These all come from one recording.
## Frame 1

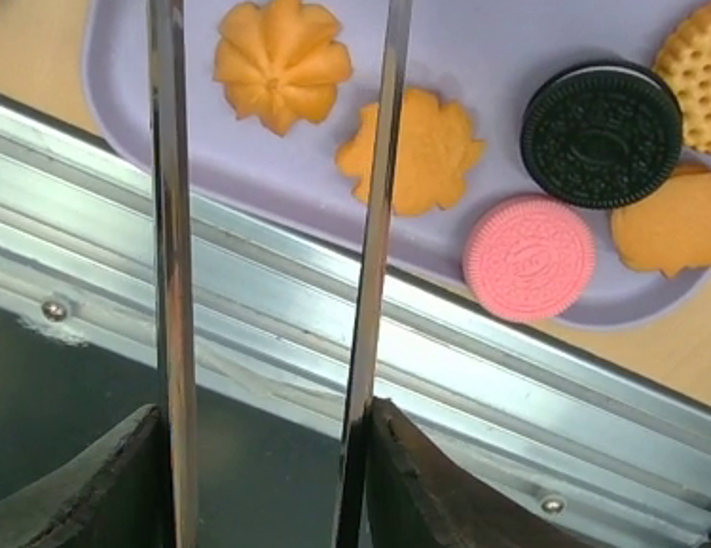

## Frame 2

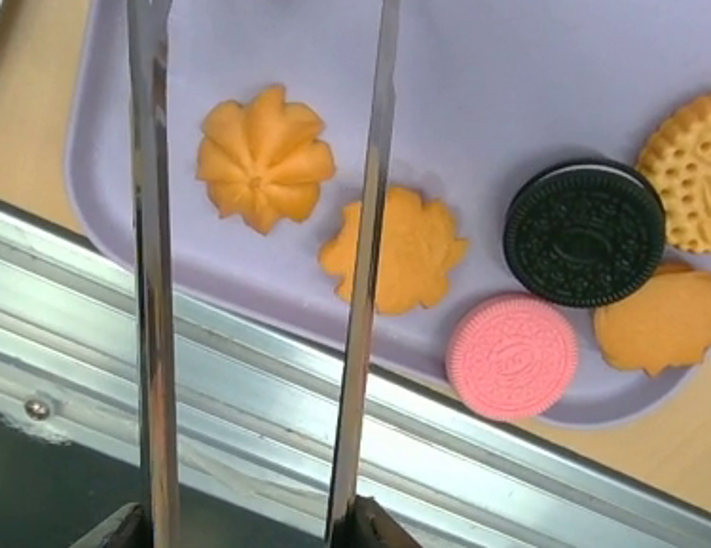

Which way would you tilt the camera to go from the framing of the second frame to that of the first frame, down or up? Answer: down
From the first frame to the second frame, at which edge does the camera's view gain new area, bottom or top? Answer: top
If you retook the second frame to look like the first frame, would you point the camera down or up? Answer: down
